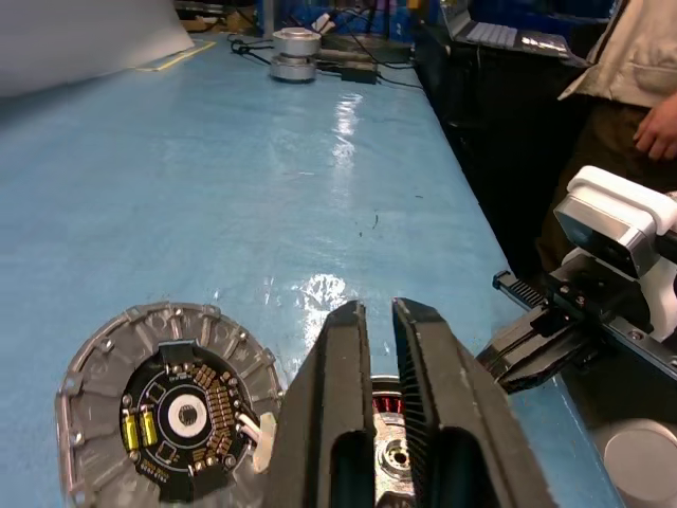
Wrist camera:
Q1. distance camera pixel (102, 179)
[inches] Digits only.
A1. 16.4

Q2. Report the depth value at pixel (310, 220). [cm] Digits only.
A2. 39.5

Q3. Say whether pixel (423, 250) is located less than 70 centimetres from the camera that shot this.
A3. Yes

